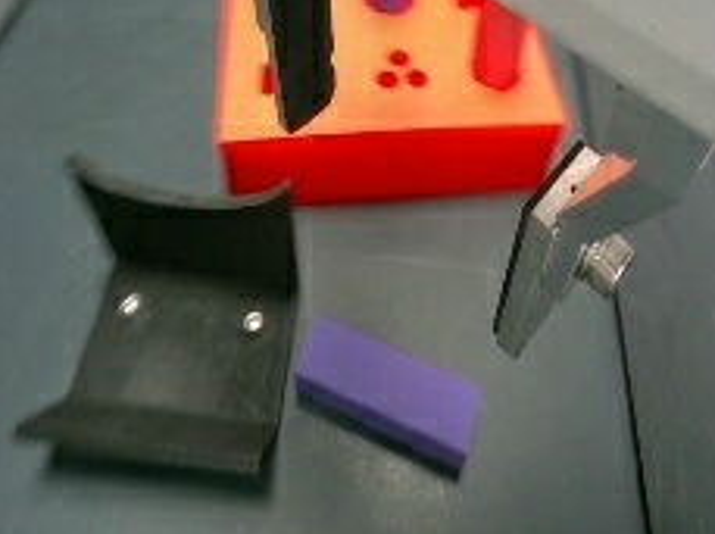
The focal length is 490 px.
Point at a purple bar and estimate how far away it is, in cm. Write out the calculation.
Position in the image: (426, 407)
Edge pixels: (304, 349), (470, 429)
Apparent size = √((470 − 304)² + (429 − 349)²) = 184 px
Physical size ≈ 9.7 cm
Depth = focal length × physical size / apparent size = 490 × 9.7 / 184 = 25.8 cm
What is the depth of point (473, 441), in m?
0.279
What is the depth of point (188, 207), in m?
0.269
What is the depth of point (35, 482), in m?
0.257
